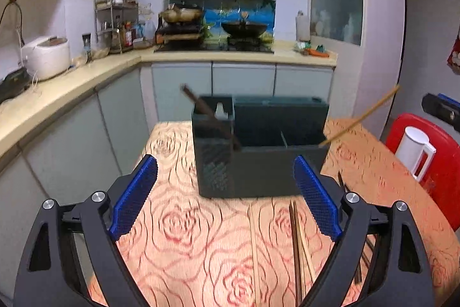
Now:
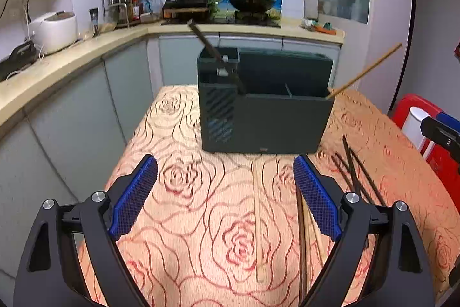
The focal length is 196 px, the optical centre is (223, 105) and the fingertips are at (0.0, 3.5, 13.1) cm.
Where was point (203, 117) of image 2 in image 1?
[198, 164]
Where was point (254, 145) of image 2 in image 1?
[250, 191]
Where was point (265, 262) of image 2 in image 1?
[263, 302]
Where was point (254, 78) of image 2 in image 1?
[249, 126]
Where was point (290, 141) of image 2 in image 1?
[286, 186]
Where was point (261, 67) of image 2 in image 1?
[256, 115]
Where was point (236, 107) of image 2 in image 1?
[232, 161]
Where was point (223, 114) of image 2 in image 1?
[219, 164]
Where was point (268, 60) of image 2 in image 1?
[264, 110]
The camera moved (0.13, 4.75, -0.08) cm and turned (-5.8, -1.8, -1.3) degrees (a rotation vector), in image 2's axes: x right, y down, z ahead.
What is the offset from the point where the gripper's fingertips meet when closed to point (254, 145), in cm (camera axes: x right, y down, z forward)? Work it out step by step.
Match in image 1: (250, 191)
Lens distortion: too large to triangulate
Depth by eye: about 31.6 cm
Right of the camera = (x - centre x) * depth / focal length = (254 - 223) * 31.6 / 196 = 5.0 cm
Down from the camera = (y - centre y) * depth / focal length = (145 - 105) * 31.6 / 196 = 6.4 cm
From the fingertips = (right, down, depth) - fingertips = (5.0, 6.4, 31.6) - (0.0, 3.5, 13.1) = (5.0, 2.9, 18.5) cm
If I closed now, would that point be between the fingertips? no
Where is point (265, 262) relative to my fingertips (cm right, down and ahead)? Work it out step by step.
Match in image 1: (263, 302)
Lens distortion: too large to triangulate
Depth by eye: about 16.4 cm
Right of the camera: about 4.7 cm
Down from the camera: about 17.6 cm
From the fingertips = (right, down, depth) - fingertips = (4.7, 17.6, 16.4) - (0.0, 3.5, 13.1) = (4.7, 14.1, 3.3) cm
If I closed now, would that point be between the fingertips? no
